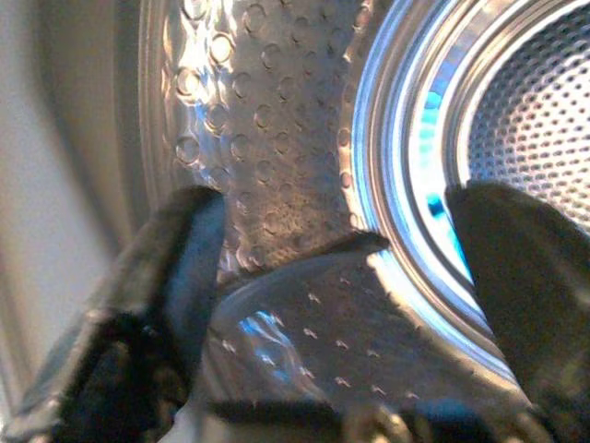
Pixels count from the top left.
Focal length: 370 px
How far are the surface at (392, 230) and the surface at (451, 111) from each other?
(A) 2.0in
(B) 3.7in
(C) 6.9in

C

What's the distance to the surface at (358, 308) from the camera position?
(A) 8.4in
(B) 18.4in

B

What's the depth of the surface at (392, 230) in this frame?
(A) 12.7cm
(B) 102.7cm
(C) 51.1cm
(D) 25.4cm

C

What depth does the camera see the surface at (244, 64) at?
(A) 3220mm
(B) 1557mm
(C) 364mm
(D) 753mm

C

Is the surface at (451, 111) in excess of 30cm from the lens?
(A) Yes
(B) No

A

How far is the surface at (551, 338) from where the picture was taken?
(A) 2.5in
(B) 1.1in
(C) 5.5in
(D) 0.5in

A

